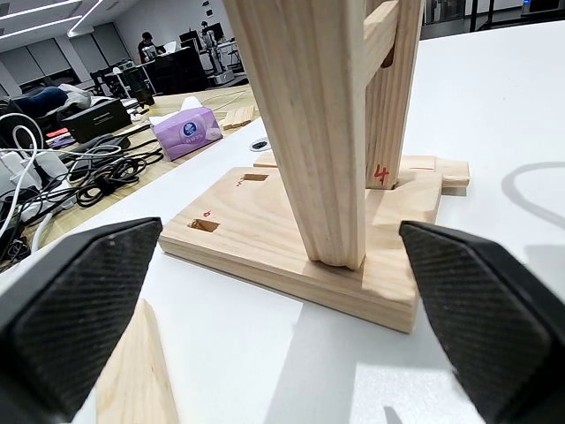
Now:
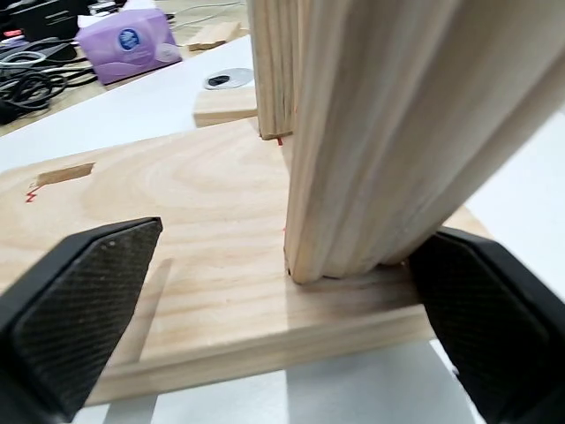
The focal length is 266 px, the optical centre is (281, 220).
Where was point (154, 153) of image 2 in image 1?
[259, 181]
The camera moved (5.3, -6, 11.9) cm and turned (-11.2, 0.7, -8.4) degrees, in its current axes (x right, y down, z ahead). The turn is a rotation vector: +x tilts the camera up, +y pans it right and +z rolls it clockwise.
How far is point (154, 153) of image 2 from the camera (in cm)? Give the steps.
Same point in image 1: (259, 181)
Lens distortion: small
Corrected for the turn = (259, 181) rotated by (11.2, -0.7, 8.4) degrees = (265, 122)
Parallax in x = 265 - 154 = 111 px
Pixels from centre = 265 - 281 = -16 px
Depth = (focal length * move right - pixels from centre * move ahead) / parallax = (266 * 5.3 - (-16) * 11.9) / 111 = (1409.8 - (-190.4)) / 111 = 1600.2 / 111 = 14.4 cm
